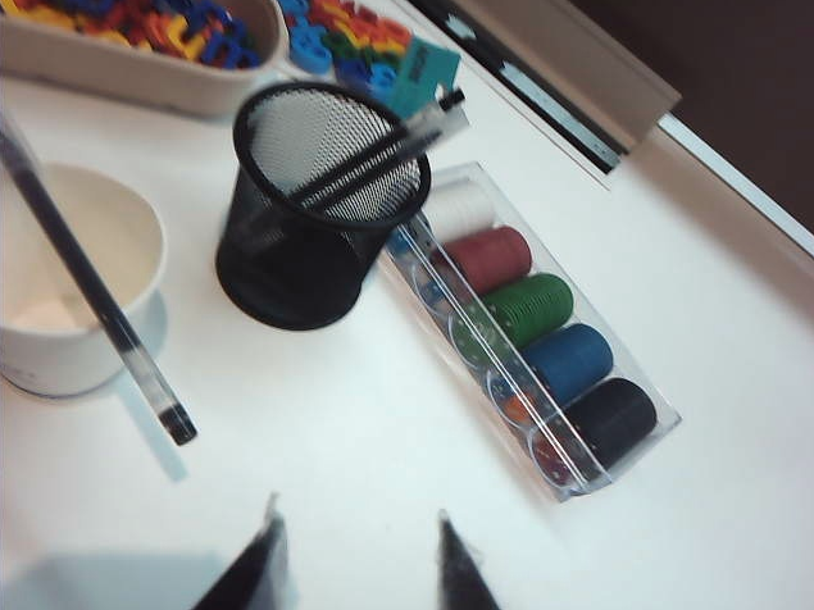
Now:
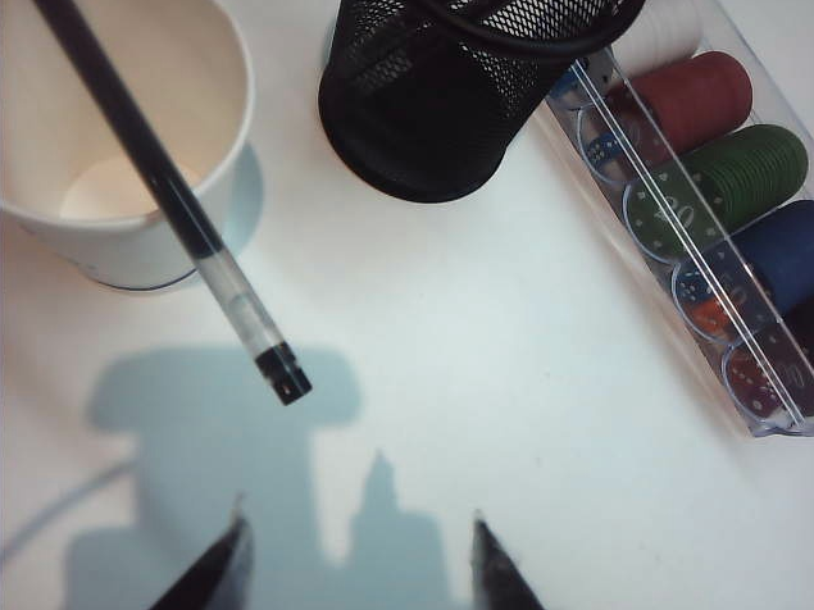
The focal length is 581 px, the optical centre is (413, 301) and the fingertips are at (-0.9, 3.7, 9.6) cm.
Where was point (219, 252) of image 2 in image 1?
[137, 347]
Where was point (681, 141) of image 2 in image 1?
[481, 285]
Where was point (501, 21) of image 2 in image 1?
[338, 210]
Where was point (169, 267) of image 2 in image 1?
[90, 374]
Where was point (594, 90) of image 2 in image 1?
[419, 251]
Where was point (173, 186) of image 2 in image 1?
[108, 305]
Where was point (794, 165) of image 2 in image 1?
[562, 300]
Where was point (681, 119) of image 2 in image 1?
[480, 270]
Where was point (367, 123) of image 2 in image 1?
[253, 275]
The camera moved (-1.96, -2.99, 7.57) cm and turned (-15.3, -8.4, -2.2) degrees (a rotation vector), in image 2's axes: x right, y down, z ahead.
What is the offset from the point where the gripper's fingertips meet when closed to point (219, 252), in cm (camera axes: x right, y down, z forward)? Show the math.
Same point in image 1: (137, 347)
Lens distortion: small
Corrected for the turn = (137, 347) rotated by (15.3, 8.4, 2.2) degrees = (233, 183)
Disparity in y = 183 - 252 = -69 px
Pixels from centre = 183 - 301 = -118 px
Depth = (focal length * move down - pixels from centre * move ahead) / disparity = (581 * (-2.99) - (-118) * 7.57) / (-69) = (-1737.19 - (-893.26)) / (-69) = -843.93 / (-69) = 12.2 cm
Right of the camera = (x - centre x) * depth / focal length = (219 - 413) * 12.2 / 581 = -4.1 cm
Down from the camera = (y - centre y) * depth / focal length = (252 - 301) * 12.2 / 581 = -1.0 cm
From the fingertips = (right, down, depth) - fingertips = (-4.1, -1.0, 12.2) - (-0.9, 3.7, 9.6) = (-3.2, -4.7, 2.6) cm
Would closing now pinch that exact spot? no
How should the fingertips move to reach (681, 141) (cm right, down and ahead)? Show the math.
Same point in image 1: (481, 285)
Lens distortion: small
Corrected for the turn = (481, 285) rotated by (15.3, 8.4, 2.2) degrees = (579, 126)
Disparity in x = 579 - 681 = -102 px
Pixels from centre = 579 - 413 = 166 px
Depth = (focal length * move right - pixels from centre * move ahead) / disparity = (581 * (-1.96) - 166 * 7.57) / (-102) = (-1138.76 - 1256.62) / (-102) = -2395.38 / (-102) = 23.5 cm
Right of the camera: about 10.7 cm
Down from the camera: about -6.4 cm
From the fingertips = (right, down, depth) - fingertips = (10.7, -6.4, 23.5) - (-0.9, 3.7, 9.6) = (11.6, -10.1, 13.9) cm
Would closing now pinch that exact spot? no
